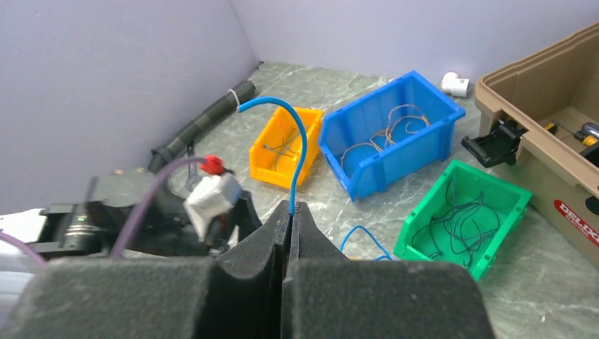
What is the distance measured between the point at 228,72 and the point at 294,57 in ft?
0.705

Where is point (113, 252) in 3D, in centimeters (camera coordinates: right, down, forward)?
(-21.4, 9.4, 33.8)

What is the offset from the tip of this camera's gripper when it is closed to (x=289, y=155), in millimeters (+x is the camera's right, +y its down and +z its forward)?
(-30, -50, 580)

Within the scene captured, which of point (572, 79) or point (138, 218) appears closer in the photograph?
point (138, 218)

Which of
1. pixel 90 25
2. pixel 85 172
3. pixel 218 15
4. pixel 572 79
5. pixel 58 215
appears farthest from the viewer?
pixel 218 15

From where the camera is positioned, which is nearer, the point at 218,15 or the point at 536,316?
the point at 536,316

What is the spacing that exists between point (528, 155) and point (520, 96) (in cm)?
13.6

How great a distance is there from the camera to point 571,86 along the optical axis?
1.720 feet

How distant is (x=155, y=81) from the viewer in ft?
2.579

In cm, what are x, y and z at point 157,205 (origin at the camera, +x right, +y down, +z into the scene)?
(-15.9, 4.0, 32.9)

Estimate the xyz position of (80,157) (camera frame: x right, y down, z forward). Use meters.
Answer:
(-0.515, -0.025, 0.697)

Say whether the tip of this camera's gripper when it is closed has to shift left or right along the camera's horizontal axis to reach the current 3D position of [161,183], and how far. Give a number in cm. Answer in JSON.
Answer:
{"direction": "left", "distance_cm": 15.0}

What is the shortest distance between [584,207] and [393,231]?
0.264m

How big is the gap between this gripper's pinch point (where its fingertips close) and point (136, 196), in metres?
0.233

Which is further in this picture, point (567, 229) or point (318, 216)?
point (318, 216)

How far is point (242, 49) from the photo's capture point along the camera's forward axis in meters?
0.991

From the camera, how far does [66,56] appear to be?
0.623 meters

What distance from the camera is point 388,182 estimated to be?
59.8cm

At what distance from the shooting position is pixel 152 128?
2.682 ft

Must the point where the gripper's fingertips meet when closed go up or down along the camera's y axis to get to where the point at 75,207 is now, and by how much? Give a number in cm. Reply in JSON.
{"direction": "down", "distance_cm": 2.9}

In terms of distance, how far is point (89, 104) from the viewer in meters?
0.680

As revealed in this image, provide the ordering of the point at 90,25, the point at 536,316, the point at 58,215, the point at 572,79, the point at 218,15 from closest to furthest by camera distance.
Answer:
1. the point at 58,215
2. the point at 536,316
3. the point at 572,79
4. the point at 90,25
5. the point at 218,15

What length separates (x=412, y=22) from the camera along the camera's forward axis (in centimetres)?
65.3

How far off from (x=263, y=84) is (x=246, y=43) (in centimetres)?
17.3

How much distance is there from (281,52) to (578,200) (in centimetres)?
81.1

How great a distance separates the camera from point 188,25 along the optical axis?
81.8 centimetres

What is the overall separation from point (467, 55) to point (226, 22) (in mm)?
669
